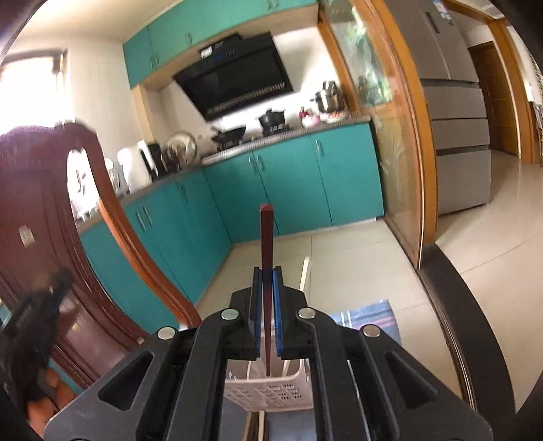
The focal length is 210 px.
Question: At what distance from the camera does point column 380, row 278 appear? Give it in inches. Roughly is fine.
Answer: Roughly 39 inches.

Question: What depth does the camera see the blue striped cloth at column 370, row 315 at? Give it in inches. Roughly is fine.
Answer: Roughly 14 inches.

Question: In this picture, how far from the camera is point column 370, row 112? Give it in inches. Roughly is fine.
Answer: Roughly 46 inches.

